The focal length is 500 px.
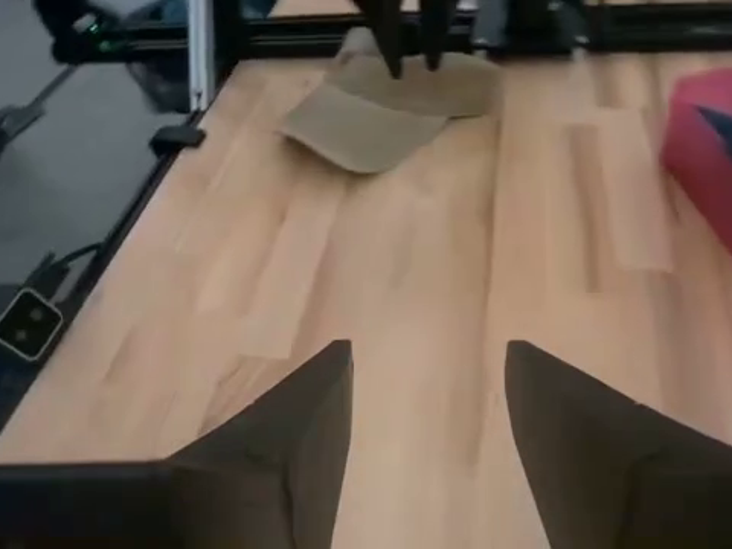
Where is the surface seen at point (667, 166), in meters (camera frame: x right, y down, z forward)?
(0.260, -0.093, 0.413)

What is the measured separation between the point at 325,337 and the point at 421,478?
4.79 inches

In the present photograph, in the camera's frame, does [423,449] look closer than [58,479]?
No

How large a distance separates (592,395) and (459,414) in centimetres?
25.1

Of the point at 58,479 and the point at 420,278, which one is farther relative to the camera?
the point at 420,278

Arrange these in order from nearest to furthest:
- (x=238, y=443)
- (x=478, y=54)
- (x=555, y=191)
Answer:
(x=238, y=443) < (x=555, y=191) < (x=478, y=54)

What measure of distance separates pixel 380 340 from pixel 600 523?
291 mm

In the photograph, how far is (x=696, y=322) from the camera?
32.6cm

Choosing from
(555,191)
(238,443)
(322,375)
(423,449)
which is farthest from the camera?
(555,191)

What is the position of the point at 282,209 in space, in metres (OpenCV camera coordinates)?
(-0.075, -0.059, 0.459)

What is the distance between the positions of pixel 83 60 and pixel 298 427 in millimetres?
830

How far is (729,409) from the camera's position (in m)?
0.289

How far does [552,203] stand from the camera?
16.20 inches

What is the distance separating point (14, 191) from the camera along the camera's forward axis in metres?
1.995

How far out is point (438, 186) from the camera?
446 mm

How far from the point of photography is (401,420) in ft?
1.047

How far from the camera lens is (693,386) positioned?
0.301 metres

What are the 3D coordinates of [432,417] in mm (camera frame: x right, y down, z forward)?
(43, 92, 317)

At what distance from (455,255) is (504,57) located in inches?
11.38

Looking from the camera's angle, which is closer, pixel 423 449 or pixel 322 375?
pixel 322 375

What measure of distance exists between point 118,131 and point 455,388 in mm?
2228

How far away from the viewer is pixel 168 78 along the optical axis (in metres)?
0.693

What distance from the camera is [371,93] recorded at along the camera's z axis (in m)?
0.485
